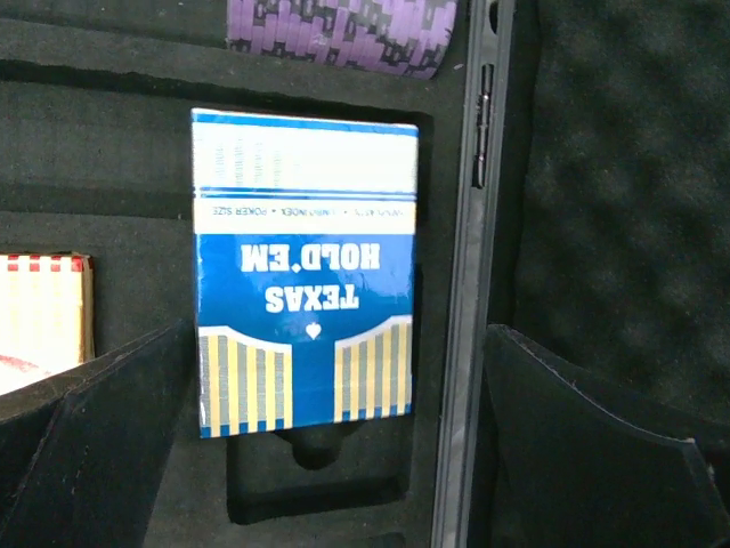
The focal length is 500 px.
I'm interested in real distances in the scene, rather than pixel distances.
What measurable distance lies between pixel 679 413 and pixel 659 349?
9.1 cm

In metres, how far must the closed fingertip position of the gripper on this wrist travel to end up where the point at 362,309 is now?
0.01

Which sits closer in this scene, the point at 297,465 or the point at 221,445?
the point at 221,445

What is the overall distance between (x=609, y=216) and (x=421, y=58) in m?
0.08

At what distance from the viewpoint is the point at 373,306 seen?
151mm

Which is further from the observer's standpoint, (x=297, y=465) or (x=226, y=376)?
(x=297, y=465)

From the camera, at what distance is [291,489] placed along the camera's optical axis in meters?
0.18

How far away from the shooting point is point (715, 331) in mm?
153

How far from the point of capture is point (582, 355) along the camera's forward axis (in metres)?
0.18

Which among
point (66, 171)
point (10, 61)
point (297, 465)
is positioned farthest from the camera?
point (297, 465)

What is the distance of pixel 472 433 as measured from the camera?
0.611 ft

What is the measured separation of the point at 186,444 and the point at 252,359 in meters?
0.04

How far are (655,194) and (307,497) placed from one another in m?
0.16

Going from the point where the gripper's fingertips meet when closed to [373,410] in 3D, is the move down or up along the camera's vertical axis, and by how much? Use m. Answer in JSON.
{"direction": "down", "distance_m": 0.025}

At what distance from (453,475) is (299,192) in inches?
4.84

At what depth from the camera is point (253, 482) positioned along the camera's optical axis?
0.578ft

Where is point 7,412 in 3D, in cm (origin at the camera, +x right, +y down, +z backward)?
(-5.7, 2.2, -7.8)

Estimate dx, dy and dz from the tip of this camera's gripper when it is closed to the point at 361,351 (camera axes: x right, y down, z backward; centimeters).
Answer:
(0.7, 0.5, -0.2)

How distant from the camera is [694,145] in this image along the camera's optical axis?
0.506 feet

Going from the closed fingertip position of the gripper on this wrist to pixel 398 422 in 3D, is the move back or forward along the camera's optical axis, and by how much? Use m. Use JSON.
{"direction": "forward", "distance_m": 0.043}

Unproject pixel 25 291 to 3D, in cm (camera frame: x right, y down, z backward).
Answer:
(-9.3, 0.5, -13.3)

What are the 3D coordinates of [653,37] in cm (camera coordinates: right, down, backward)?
(9.3, -7.6, -15.9)

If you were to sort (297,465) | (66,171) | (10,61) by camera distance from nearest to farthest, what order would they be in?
(10,61)
(66,171)
(297,465)

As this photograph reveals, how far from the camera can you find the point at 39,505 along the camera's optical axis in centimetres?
7.7

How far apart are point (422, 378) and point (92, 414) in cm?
11.7

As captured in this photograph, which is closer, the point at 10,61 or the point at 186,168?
the point at 10,61

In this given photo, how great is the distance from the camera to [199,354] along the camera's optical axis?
0.457ft
